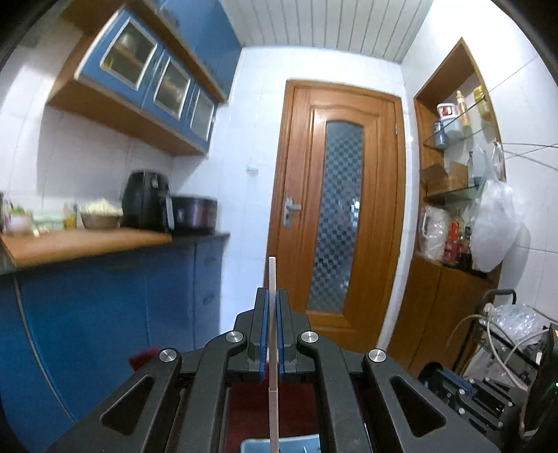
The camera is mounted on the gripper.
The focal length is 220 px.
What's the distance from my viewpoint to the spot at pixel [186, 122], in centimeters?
101.7 cm
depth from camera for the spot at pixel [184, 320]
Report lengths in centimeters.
94.2 cm
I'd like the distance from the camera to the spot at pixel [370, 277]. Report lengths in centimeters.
128.8 cm
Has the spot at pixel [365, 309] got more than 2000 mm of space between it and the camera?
no
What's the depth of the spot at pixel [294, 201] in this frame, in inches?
52.4 in
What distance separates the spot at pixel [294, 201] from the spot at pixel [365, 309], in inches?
33.9 in
